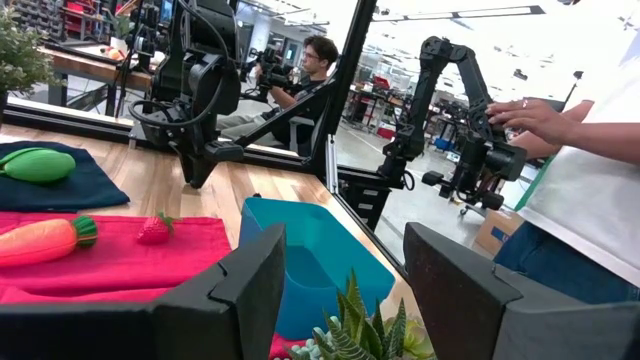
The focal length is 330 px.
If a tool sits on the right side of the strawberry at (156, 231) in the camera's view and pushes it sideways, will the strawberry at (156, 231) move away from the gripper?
Yes.
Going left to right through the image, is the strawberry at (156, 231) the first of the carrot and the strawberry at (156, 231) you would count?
No.
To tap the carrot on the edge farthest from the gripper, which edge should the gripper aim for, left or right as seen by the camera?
Left.
